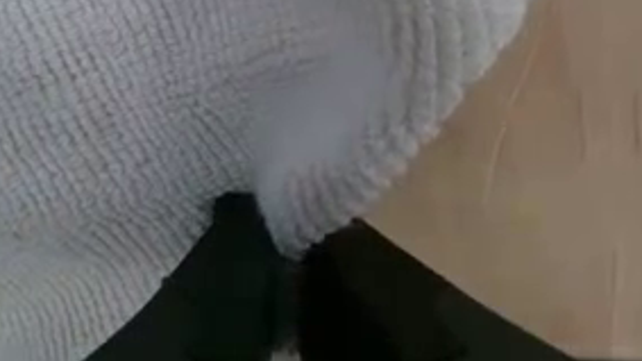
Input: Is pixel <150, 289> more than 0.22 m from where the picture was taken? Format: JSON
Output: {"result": false}
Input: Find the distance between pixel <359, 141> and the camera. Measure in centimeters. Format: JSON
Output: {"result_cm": 9.2}
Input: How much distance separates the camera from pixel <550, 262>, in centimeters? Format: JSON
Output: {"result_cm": 11.4}
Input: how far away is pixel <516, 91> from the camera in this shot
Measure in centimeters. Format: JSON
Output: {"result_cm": 9.9}
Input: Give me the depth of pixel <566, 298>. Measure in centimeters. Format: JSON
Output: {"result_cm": 11.7}
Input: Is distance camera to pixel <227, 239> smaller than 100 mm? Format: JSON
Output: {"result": true}
